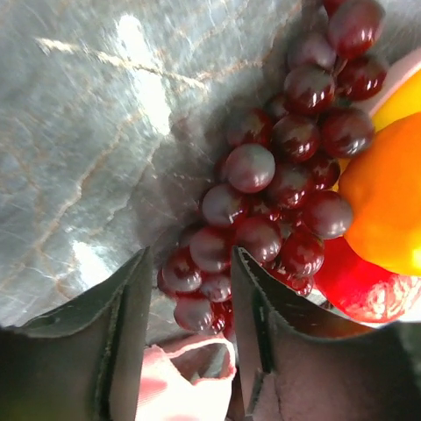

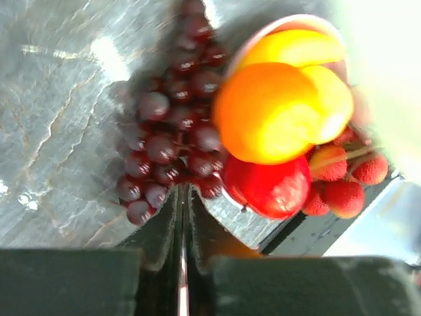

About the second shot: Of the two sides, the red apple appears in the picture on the right.
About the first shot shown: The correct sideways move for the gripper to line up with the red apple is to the right.
